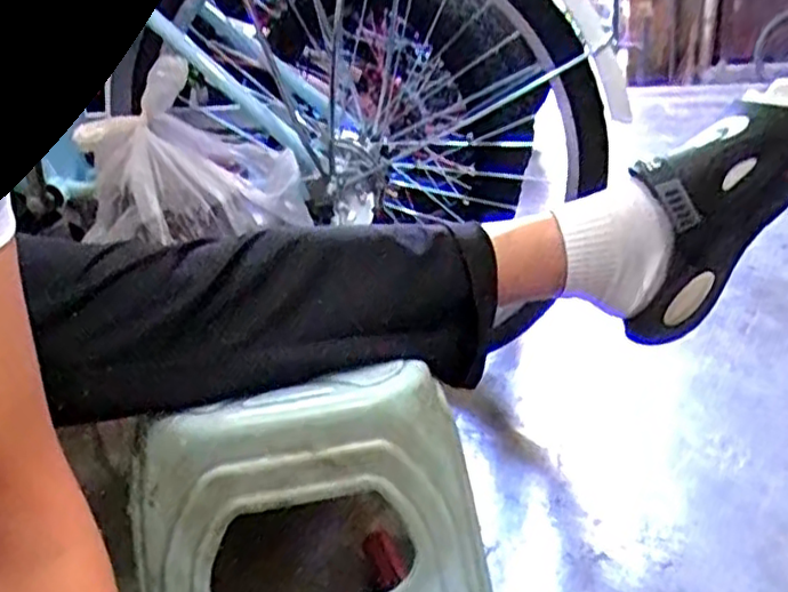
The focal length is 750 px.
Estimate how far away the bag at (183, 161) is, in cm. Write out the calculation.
Opposite edges: (79, 149), (289, 149)
Real size ≈ 20.6 cm
Size in pixels = 289 - 79 = 210 px
Depth = focal length · real size / size in pixels = 750 · 20.6 / 210 = 73.6 cm
